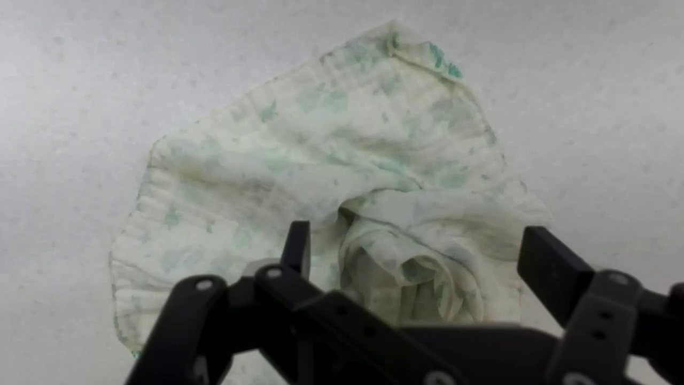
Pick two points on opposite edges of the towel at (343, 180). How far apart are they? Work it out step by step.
Physical span ≈ 20.2 cm
Edge pixels: (136, 198), (508, 167)
Apparent span = √((508 - 136)² + (198 - 167)²) = 373 px
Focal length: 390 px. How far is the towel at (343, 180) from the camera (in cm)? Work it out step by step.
Distance = focal length × physical span / apparent span = 390 × 20.2 / 373 = 21.1 cm
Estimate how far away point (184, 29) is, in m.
0.192
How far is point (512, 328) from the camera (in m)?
0.097
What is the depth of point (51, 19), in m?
0.193
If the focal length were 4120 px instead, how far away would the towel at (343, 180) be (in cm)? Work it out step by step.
Distance = focal length × physical span / apparent span = 4120 × 20.2 / 373 = 223.1 cm
